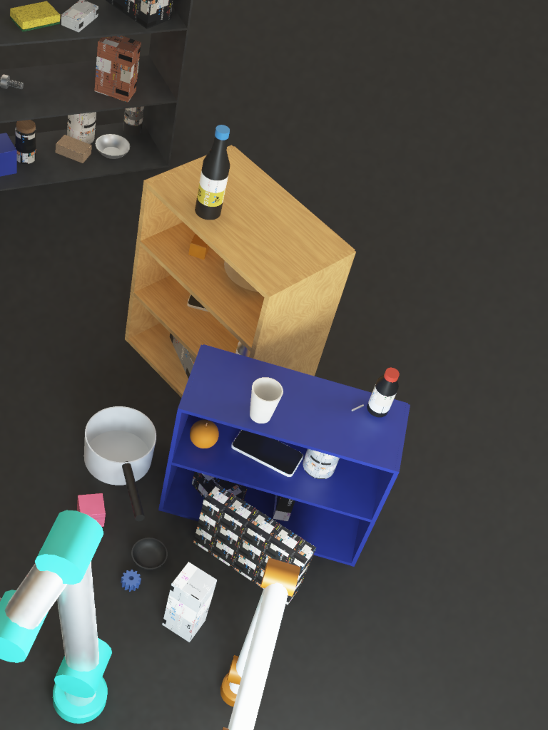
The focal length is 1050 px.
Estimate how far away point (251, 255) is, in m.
2.338
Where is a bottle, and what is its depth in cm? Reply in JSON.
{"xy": [214, 177], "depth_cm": 229.6}
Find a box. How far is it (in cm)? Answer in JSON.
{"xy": [189, 602], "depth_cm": 219.3}
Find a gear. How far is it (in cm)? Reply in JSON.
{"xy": [130, 580], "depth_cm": 235.1}
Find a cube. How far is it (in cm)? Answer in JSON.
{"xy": [92, 507], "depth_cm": 241.8}
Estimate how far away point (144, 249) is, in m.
2.566
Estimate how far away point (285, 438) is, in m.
2.221
